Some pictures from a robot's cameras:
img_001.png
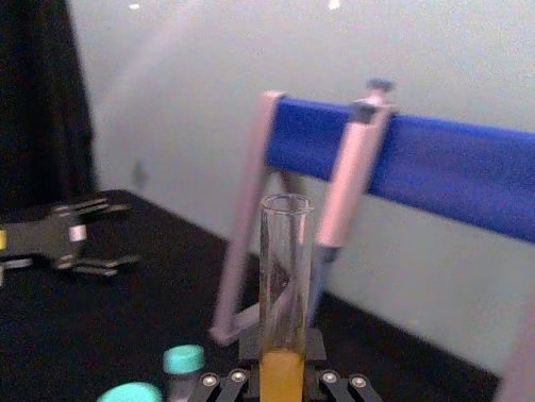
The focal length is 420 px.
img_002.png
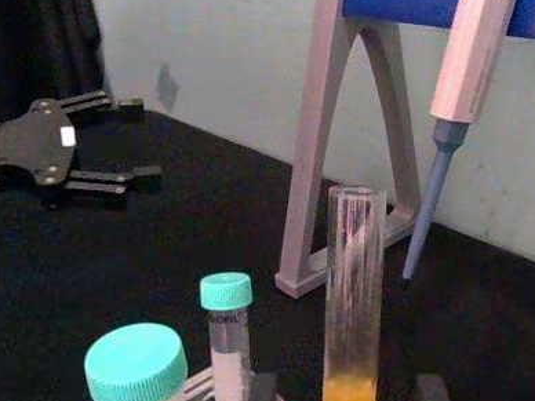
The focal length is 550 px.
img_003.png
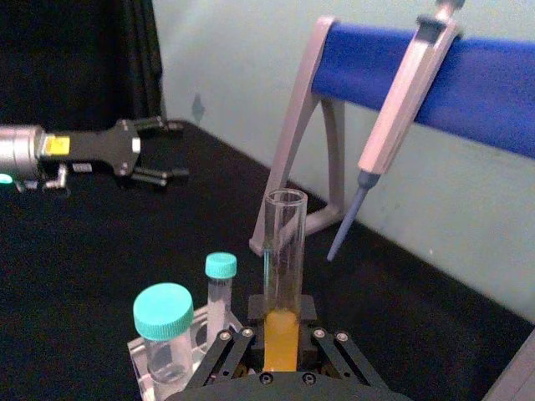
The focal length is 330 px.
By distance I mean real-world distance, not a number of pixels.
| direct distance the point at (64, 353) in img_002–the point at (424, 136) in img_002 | 14 inches |
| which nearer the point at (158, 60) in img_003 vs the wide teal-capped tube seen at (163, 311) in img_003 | The wide teal-capped tube seen at (163, 311) in img_003 |
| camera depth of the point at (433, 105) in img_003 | 10 inches |
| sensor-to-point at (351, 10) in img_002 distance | 14 inches |
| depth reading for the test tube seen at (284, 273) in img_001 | 5 inches |
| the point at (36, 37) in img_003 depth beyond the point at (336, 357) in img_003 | 25 inches |
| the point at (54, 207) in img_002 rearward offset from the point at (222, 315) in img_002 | 6 inches |
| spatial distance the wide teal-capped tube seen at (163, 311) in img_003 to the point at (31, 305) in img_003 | 9 inches |
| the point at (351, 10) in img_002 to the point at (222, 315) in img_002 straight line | 9 inches |
